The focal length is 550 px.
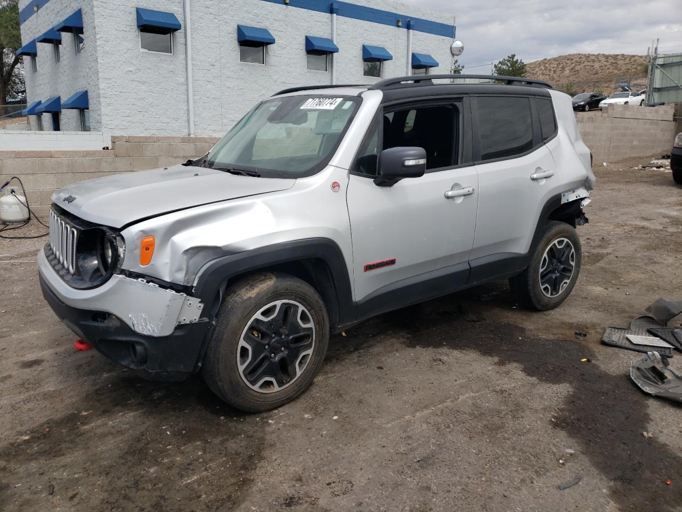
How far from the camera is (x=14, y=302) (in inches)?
215

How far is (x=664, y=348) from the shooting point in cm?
427

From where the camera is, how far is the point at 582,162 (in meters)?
5.11

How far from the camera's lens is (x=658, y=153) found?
2234 cm

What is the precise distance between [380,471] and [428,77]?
2.77 metres

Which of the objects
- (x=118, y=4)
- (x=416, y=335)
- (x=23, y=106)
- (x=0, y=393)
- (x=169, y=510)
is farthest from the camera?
(x=23, y=106)

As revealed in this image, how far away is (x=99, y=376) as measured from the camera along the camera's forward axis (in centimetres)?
381

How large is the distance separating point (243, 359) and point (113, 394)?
1080 mm

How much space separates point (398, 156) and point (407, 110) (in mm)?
775

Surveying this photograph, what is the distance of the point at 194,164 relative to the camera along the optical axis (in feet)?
14.3

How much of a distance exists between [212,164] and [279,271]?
1244 mm

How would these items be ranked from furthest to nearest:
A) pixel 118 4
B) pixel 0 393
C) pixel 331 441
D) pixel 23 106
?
pixel 23 106
pixel 118 4
pixel 0 393
pixel 331 441

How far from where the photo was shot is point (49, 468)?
2816 millimetres

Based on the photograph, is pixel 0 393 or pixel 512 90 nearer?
pixel 0 393

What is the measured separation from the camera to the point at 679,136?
13.2 metres

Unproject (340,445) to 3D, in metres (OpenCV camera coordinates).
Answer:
(0.00, 1.03, 3.00)

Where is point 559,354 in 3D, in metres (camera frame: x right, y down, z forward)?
(1.68, 0.76, 4.21)

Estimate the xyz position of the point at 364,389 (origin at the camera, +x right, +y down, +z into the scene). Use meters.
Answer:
(0.15, 0.88, 3.63)

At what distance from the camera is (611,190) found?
13594mm

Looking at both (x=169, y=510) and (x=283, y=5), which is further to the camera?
(x=283, y=5)

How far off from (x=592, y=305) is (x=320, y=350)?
3226mm

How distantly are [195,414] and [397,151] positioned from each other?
201cm

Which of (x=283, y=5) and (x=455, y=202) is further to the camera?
(x=283, y=5)
